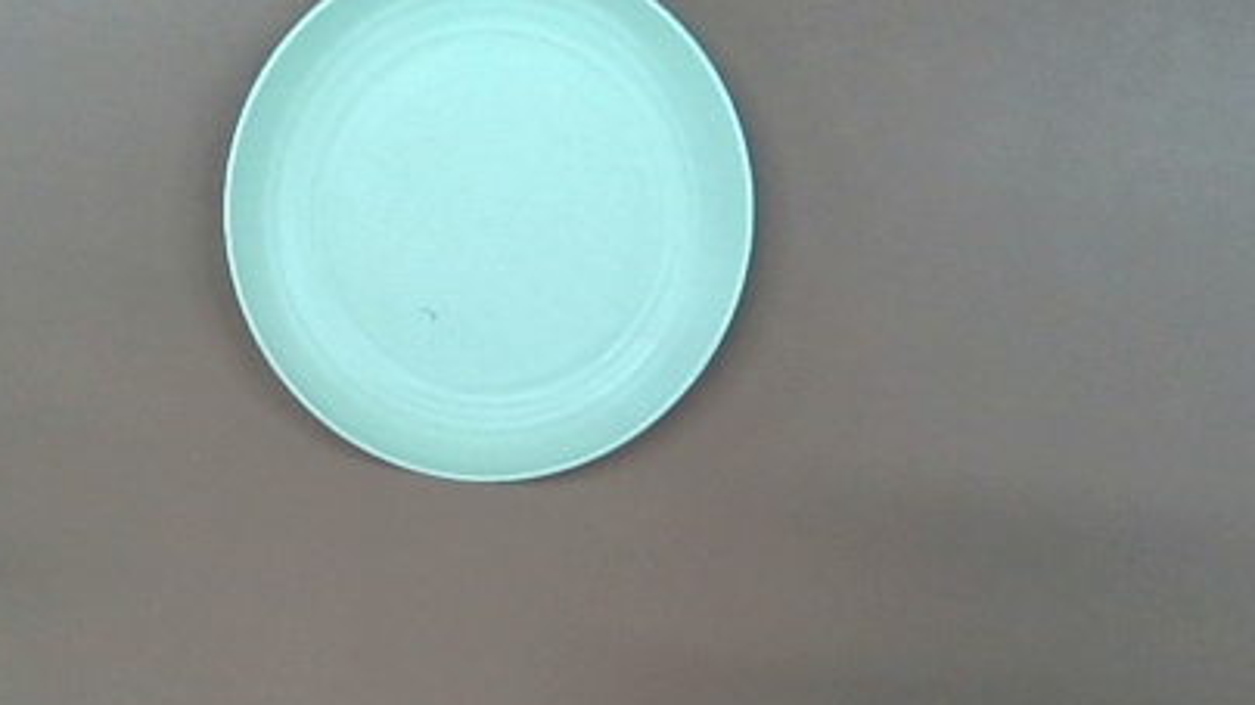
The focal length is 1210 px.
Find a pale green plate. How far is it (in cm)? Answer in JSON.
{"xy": [492, 169], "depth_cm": 52.6}
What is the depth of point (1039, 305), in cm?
53.2
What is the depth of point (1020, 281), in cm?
52.9
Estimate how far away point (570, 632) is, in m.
0.587
